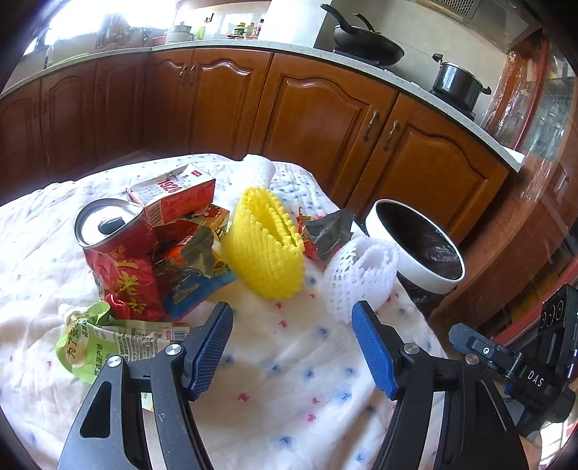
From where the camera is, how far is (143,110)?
993 mm

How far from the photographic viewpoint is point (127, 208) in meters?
0.12

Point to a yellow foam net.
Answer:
[264, 242]

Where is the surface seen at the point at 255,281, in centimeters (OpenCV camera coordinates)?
(-3.1, 3.1, 19.3)

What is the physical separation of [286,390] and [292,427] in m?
0.03

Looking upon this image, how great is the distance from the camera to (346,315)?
19.9 centimetres

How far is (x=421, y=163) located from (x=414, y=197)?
0.404 ft

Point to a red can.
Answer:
(112, 250)

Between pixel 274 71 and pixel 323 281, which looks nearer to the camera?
pixel 323 281

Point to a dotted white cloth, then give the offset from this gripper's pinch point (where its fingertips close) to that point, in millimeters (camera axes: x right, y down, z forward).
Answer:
(289,362), offset (-1, 60, 35)

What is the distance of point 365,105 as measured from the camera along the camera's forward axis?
573mm

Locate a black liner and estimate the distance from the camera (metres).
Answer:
[419, 246], 0.415 metres

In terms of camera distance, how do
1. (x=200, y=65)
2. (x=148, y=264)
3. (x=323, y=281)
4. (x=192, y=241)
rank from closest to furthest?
(x=148, y=264), (x=192, y=241), (x=323, y=281), (x=200, y=65)

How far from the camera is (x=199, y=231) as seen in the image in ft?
0.48

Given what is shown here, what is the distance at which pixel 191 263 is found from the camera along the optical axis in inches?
5.50

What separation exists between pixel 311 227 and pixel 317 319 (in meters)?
0.09

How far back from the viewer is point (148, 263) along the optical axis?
117 mm

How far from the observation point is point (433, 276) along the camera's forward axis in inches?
10.00

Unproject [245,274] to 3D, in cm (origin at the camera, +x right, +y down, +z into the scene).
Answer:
(-4.2, 2.6, 19.7)

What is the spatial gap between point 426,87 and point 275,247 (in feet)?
4.15

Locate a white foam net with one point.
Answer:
(358, 271)

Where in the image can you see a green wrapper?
(98, 344)

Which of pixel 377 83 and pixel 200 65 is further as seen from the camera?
pixel 200 65
